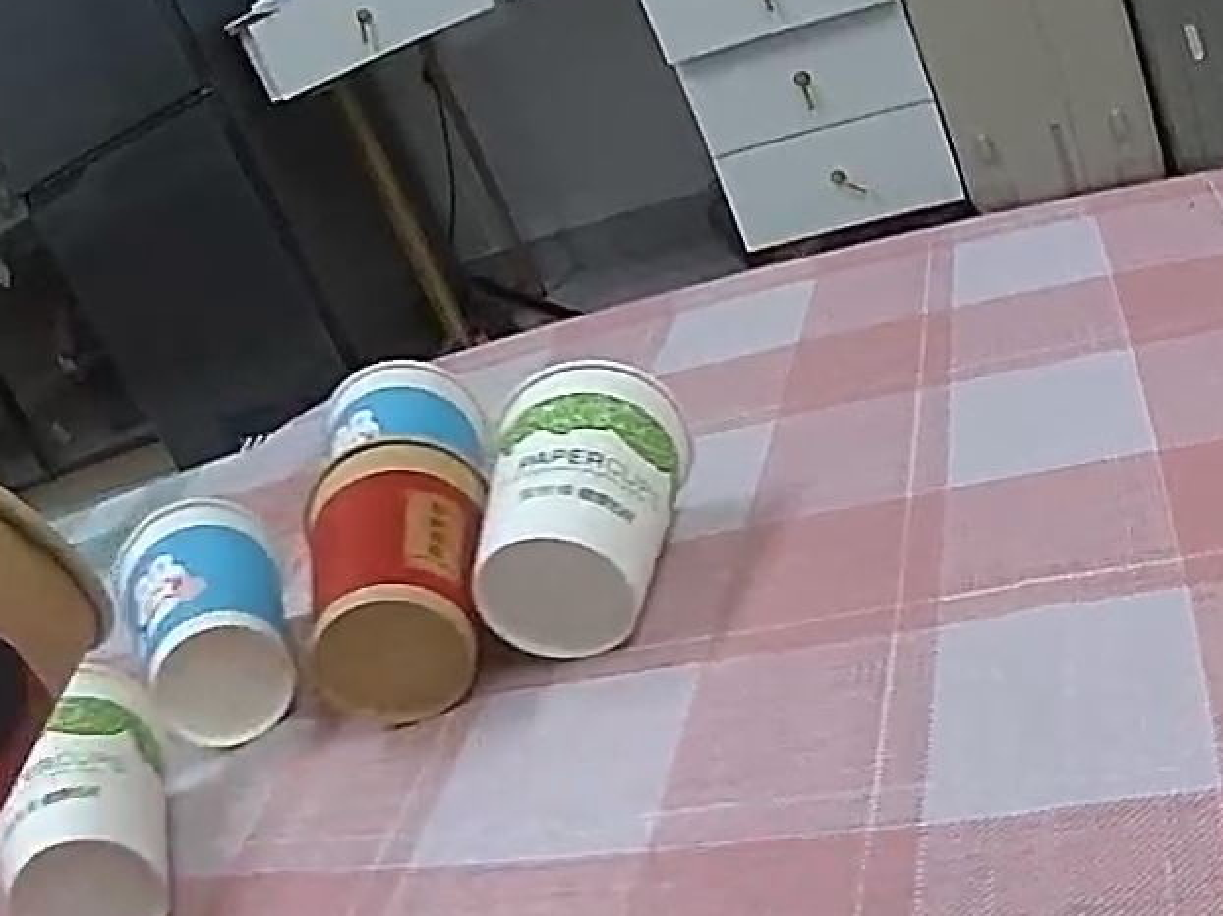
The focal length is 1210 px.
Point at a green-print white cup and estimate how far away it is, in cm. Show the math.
Pixel: (588, 445)
Opposite edges: (556, 657), (609, 362)
Size in the image = √((609 − 556)² + (657 − 362)²) = 300 px
True size ≈ 10.3 cm
Distance = focal length × true size / size in the image = 1210 × 10.3 / 300 = 41.5 cm
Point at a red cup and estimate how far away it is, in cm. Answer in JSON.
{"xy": [392, 515], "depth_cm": 40.2}
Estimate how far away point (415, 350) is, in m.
2.180
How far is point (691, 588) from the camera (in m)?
0.404
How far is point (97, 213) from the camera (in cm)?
194.7
